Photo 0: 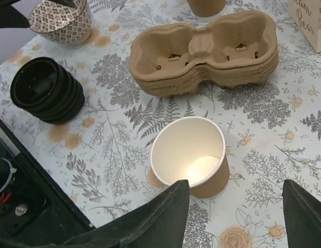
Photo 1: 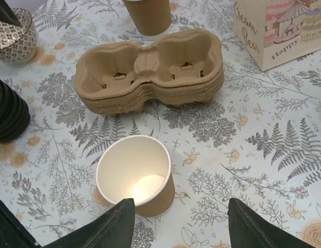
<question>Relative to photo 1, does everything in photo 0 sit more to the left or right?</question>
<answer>right</answer>
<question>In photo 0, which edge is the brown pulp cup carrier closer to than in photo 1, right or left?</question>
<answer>right</answer>
